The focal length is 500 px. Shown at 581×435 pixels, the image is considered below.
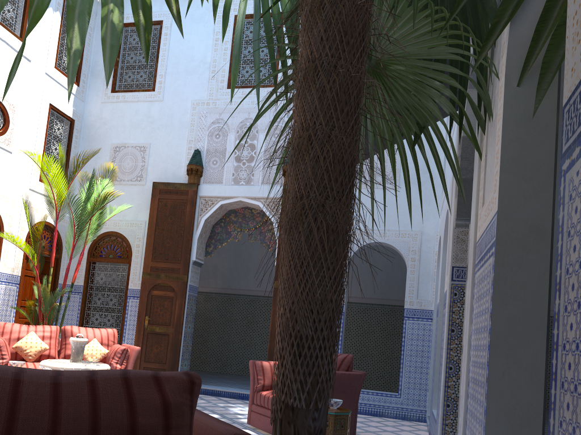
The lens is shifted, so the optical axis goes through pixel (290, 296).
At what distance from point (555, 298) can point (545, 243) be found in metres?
0.71

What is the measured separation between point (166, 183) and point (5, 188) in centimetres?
174

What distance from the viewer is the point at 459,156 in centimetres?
317

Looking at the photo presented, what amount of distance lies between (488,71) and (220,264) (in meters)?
6.79

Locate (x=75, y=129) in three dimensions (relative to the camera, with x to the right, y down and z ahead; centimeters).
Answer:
(-280, -216, 647)

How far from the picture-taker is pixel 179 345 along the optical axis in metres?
5.88

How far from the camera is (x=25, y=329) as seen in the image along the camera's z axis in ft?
15.2

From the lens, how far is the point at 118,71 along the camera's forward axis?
263 inches

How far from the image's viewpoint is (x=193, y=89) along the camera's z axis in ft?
20.6

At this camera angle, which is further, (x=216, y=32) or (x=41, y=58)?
(x=216, y=32)

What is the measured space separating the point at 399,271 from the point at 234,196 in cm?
304

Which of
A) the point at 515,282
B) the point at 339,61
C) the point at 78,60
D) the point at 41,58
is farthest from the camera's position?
the point at 41,58

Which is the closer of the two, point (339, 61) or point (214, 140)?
point (339, 61)

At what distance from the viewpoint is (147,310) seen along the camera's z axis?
236 inches

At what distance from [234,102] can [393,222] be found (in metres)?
2.48

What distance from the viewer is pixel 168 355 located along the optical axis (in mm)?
5897

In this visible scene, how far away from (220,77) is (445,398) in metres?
4.96

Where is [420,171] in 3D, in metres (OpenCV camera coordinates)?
(1.44, -1.38, 5.51)

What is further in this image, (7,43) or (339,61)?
(7,43)

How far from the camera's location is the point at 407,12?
169 cm

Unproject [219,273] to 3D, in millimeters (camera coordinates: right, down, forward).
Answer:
(-1203, -373, 8398)

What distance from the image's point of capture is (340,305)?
1.01 metres

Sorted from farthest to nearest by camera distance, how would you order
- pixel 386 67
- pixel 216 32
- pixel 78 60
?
pixel 216 32 > pixel 386 67 > pixel 78 60
